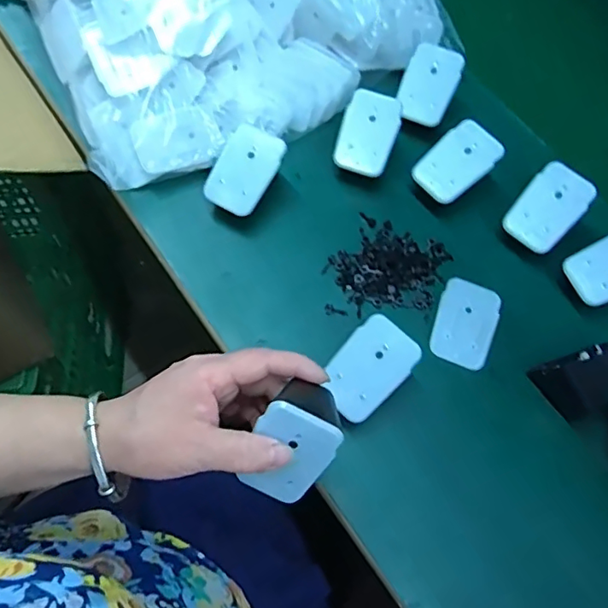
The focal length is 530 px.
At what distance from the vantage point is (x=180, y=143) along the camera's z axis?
16.90 inches

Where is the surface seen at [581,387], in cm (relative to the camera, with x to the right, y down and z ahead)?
(19.9, 6.0, 38.1)

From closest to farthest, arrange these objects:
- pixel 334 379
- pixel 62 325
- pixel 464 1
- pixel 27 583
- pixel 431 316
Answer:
1. pixel 27 583
2. pixel 334 379
3. pixel 431 316
4. pixel 62 325
5. pixel 464 1

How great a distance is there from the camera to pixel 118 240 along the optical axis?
87.8 cm

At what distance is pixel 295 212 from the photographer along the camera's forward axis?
1.475 feet

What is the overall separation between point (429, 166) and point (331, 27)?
0.504 ft

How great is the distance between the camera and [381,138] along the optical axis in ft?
1.46

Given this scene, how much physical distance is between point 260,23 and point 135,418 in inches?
14.40

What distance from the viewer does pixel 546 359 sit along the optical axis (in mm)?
402

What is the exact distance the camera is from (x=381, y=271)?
1.389ft

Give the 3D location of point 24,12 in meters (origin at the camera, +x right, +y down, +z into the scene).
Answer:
(-0.269, -0.280, 0.510)

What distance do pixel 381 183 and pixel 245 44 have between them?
0.17 meters

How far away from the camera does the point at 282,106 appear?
1.488 ft

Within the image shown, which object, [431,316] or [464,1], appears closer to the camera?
[431,316]

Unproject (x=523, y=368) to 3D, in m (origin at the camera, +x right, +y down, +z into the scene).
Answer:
(0.166, 0.049, 0.402)

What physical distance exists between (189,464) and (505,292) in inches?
11.14

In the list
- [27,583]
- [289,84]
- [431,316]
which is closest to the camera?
[27,583]

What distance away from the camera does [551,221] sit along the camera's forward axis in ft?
1.39

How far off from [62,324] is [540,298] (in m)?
0.74

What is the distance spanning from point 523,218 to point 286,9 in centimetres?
27.4

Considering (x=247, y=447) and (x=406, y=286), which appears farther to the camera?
(x=406, y=286)

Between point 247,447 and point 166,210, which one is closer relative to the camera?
point 247,447

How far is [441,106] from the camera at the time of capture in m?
0.47
